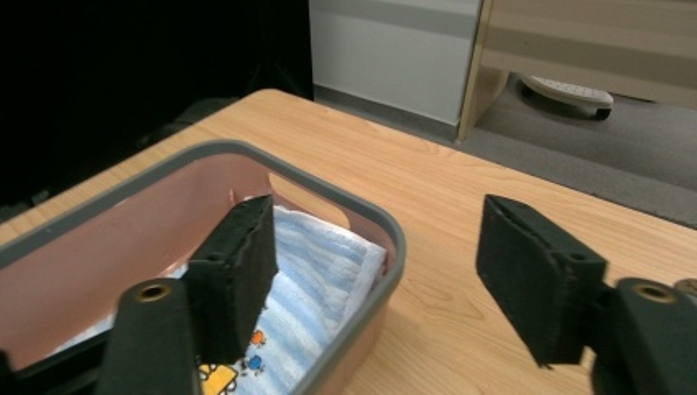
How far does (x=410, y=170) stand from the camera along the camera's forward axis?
391mm

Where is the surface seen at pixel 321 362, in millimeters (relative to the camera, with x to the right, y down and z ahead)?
(-11, 71, 152)

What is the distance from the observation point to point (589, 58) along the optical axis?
1.069 metres

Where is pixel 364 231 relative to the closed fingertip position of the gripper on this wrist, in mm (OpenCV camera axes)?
(1, 15, 115)

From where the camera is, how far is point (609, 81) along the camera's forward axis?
107.4cm

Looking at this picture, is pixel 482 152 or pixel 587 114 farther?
pixel 587 114

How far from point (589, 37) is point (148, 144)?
1626 millimetres

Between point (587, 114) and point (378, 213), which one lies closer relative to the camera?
point (378, 213)

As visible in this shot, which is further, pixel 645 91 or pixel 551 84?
pixel 551 84

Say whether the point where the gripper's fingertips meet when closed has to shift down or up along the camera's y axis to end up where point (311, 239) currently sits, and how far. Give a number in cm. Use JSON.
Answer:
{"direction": "down", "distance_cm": 2.1}

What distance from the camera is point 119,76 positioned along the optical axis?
1256 mm

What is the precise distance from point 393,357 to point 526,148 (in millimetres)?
1374

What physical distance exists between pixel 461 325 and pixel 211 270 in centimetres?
23.2

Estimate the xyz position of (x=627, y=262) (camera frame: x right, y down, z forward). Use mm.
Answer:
(229, 54, 291)

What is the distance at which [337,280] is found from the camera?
0.726 ft

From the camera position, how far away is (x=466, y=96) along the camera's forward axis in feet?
4.356

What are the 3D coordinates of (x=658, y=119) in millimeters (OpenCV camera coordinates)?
(1333, -333, 1522)

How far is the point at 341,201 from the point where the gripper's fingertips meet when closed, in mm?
120

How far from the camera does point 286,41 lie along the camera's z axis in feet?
4.353

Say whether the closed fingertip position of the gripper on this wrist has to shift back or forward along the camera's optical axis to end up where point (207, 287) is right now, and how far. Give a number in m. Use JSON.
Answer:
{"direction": "back", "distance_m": 0.046}

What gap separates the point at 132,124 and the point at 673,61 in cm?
177.3

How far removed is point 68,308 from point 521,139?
1539mm

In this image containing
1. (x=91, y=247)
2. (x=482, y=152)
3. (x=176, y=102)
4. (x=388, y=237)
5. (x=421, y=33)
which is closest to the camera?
(x=388, y=237)

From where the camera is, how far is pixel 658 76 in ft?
3.286

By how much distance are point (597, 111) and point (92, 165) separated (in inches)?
81.86

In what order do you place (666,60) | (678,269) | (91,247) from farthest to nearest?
(666,60), (678,269), (91,247)

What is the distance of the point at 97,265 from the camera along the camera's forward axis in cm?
25.0
